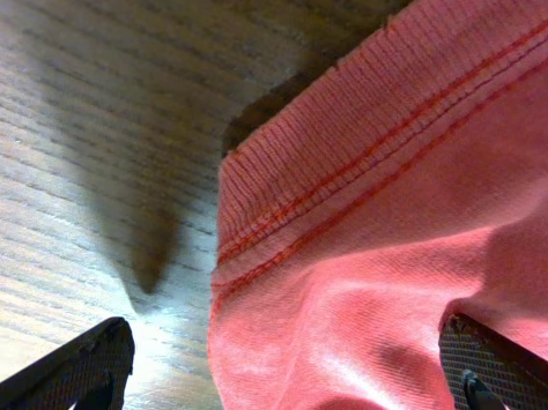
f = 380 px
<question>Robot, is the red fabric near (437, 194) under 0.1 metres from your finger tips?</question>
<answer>Yes</answer>
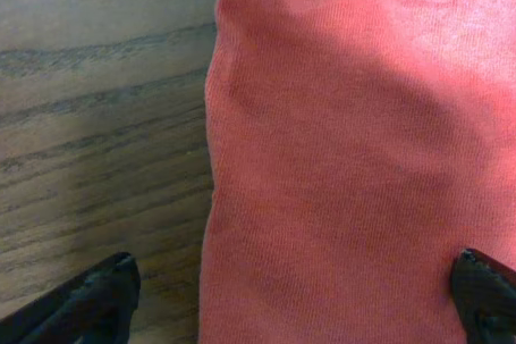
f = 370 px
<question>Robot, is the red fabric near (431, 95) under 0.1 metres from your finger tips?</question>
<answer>Yes</answer>
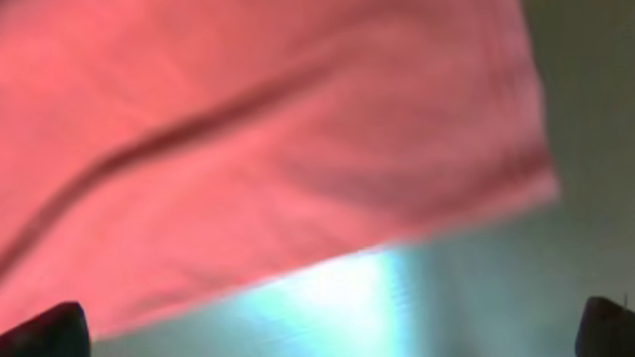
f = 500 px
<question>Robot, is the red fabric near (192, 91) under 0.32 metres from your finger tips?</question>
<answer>Yes</answer>
